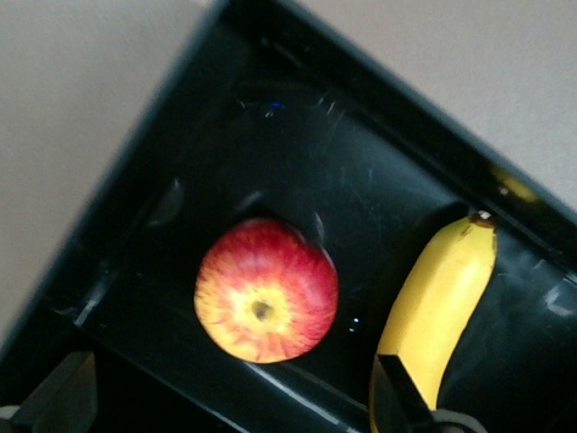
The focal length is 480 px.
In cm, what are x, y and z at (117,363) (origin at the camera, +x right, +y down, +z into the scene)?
(-11.2, 9.7, 30.8)

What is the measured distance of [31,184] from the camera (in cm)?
28.4

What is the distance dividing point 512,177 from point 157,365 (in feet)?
0.81

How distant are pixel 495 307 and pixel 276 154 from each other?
0.17 meters

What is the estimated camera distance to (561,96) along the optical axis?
27.1 centimetres

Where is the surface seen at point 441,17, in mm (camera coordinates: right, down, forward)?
(84, -109, 260)

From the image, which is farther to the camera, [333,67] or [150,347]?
[150,347]

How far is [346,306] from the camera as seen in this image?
304mm

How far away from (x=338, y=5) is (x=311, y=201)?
111 millimetres

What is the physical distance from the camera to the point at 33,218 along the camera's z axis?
0.29 metres

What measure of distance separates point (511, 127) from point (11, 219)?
30.8cm

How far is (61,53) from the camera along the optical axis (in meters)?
0.26

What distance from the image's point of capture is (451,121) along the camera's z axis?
0.578 ft

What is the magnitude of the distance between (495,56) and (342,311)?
0.570 ft

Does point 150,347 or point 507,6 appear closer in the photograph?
point 507,6

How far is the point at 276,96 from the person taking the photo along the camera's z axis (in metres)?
0.27

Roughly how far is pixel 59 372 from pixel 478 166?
0.18m

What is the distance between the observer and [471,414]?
0.32 m

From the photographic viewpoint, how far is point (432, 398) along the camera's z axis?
0.913 ft

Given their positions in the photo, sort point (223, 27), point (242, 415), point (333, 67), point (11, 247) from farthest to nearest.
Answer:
point (242, 415) → point (11, 247) → point (333, 67) → point (223, 27)

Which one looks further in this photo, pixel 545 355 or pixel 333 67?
pixel 545 355

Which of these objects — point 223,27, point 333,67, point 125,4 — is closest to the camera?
point 223,27

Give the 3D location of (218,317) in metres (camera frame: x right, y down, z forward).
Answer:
(-0.035, 0.050, 0.234)
